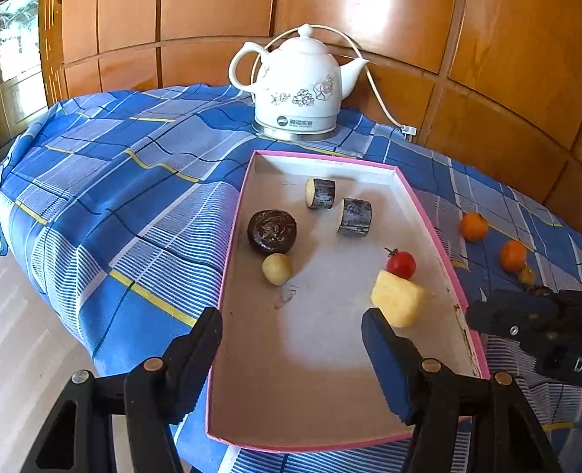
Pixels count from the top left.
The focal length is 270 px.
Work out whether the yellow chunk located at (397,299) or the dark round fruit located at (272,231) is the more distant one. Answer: The dark round fruit.
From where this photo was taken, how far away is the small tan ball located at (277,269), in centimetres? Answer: 19.9 centimetres.
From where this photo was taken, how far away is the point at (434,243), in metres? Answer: 0.231 metres.
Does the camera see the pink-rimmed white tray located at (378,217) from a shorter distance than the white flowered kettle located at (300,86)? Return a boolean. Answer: True
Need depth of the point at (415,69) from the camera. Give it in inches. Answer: 17.0 inches.
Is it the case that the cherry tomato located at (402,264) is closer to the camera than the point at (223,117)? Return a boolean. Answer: True
